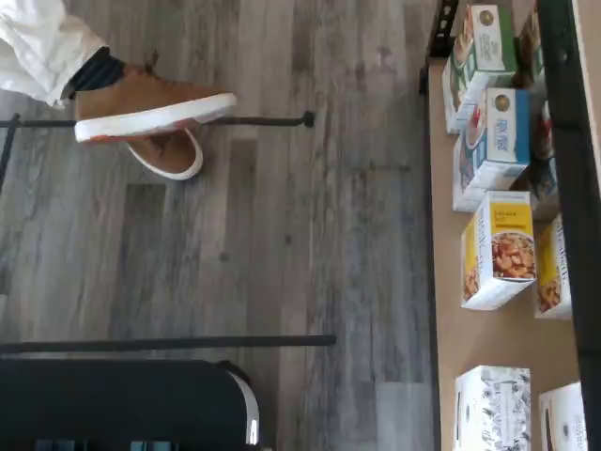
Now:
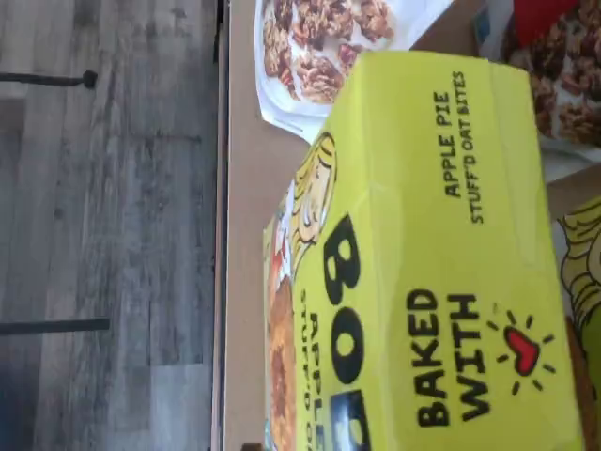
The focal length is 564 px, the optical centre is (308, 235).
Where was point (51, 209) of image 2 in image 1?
[282, 237]
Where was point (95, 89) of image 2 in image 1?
[313, 127]
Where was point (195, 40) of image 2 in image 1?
[401, 76]
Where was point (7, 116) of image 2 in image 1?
[242, 155]
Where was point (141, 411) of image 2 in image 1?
[369, 424]
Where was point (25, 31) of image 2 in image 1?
[253, 79]
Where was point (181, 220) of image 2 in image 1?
[395, 245]
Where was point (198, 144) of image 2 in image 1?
[407, 173]
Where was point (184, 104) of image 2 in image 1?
[393, 136]
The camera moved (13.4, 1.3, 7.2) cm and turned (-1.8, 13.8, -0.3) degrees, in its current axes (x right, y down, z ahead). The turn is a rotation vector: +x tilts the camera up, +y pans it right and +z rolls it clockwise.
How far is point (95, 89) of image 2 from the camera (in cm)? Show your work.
Match in image 1: (313, 127)
Lens distortion: small
Without the rotation = (313, 127) rotated by (1.8, -13.8, 0.3) degrees = (175, 105)
Parallax in x = 175 - 95 = 80 px
Pixels from centre = 175 - 308 = -133 px
Depth = (focal length × move right - pixels from centre × move ahead) / parallax = (564 × 13.4 - (-133) × 7.2) / 80 = (7557.6 - (-957.6)) / 80 = 8515.2 / 80 = 106.4 cm
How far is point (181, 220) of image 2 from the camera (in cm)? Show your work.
Match in image 1: (395, 245)
Lens distortion: small
Without the rotation = (395, 245) rotated by (1.8, -13.8, 0.3) degrees = (258, 227)
Parallax in x = 258 - 181 = 77 px
Pixels from centre = 258 - 308 = -50 px
Depth = (focal length × move right - pixels from centre × move ahead) / parallax = (564 × 13.4 - (-50) × 7.2) / 77 = (7557.6 - (-360)) / 77 = 7917.6 / 77 = 102.8 cm
